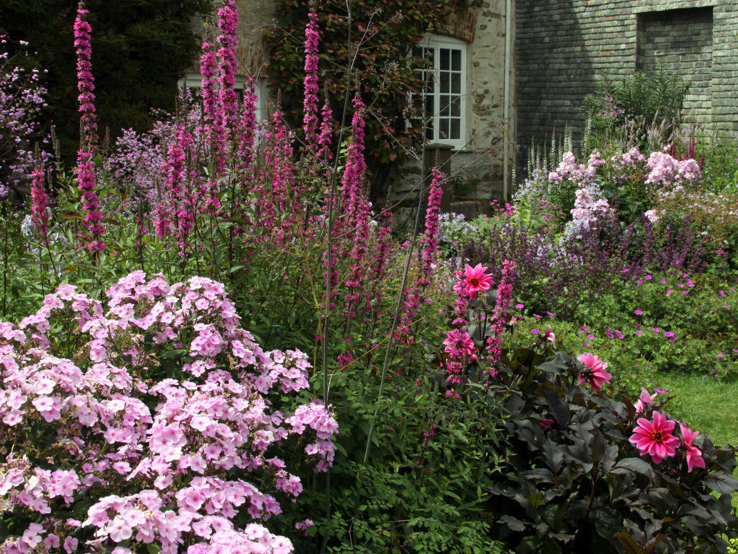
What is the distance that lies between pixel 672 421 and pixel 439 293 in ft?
6.52

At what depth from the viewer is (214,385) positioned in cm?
177

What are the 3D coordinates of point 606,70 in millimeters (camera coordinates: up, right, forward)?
(4174, 4810, 14076)

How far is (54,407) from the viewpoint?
160 cm

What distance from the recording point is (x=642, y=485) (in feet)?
8.33

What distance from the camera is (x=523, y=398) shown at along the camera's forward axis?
2859mm

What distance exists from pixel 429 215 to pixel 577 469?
1096 millimetres

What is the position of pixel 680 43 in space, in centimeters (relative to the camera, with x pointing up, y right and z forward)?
(445, 594, 1329)

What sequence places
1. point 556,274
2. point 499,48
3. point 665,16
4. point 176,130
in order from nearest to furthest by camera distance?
point 176,130 → point 556,274 → point 499,48 → point 665,16

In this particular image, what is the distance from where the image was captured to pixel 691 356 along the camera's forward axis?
5190 mm

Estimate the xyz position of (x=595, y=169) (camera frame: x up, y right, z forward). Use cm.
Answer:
(127, 269, 825)

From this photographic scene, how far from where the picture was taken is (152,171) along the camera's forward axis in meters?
5.89

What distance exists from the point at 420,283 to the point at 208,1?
21.0 feet

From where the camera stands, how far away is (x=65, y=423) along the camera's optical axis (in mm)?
1630

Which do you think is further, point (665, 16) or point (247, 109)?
point (665, 16)

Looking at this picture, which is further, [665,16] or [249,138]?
[665,16]

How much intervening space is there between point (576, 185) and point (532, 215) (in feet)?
2.02

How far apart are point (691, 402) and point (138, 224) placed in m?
3.73

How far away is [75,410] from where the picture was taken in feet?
5.35

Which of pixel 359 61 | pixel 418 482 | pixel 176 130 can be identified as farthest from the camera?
pixel 359 61

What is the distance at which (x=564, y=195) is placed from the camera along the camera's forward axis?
26.9 feet

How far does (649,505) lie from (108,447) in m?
1.81

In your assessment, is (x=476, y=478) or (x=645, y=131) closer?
(x=476, y=478)
